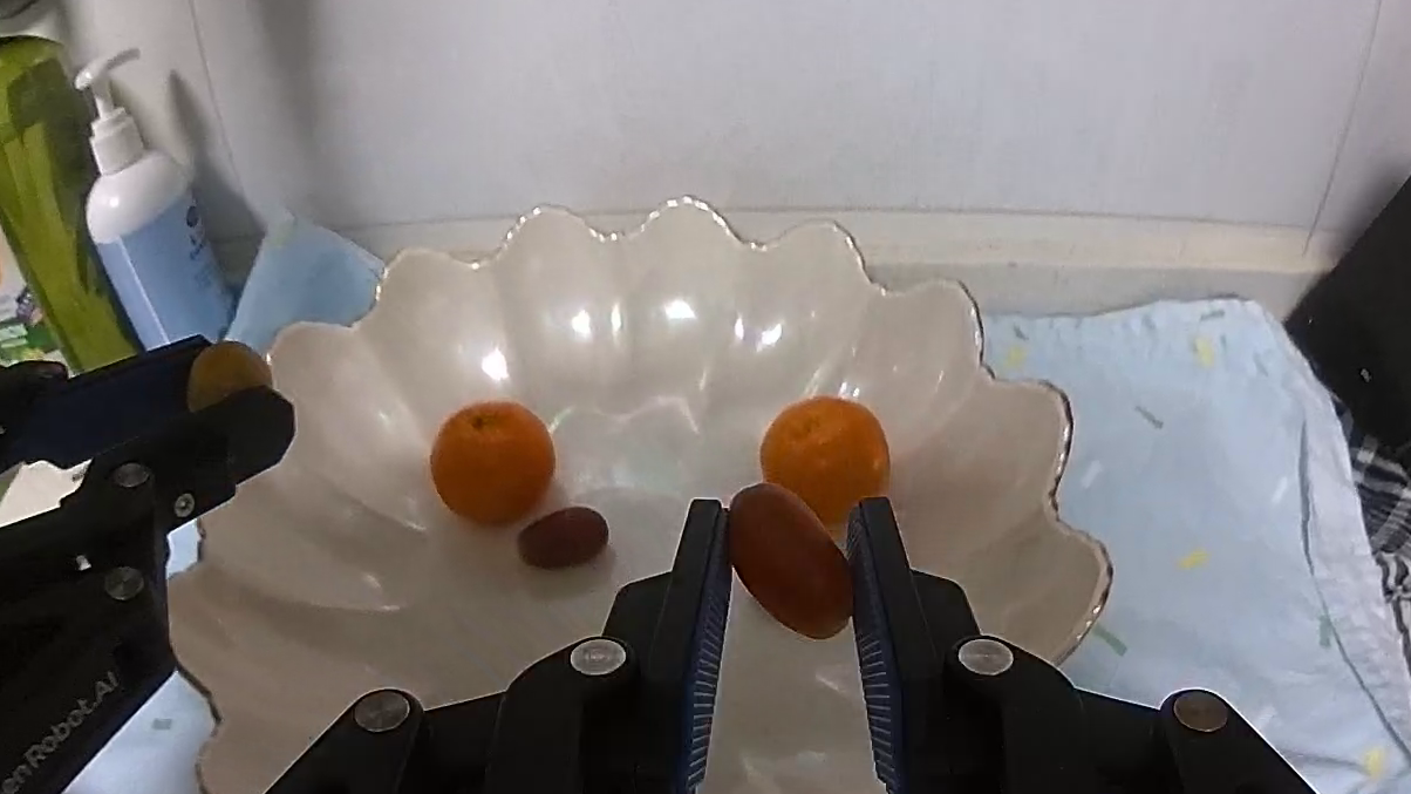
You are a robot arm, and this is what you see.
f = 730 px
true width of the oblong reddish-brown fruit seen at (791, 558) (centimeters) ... 1.6
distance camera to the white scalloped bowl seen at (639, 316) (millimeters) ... 299
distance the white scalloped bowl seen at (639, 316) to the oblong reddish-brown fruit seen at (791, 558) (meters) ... 0.205
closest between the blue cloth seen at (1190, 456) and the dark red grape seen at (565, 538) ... dark red grape
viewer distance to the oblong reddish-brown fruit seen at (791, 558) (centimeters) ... 10.9
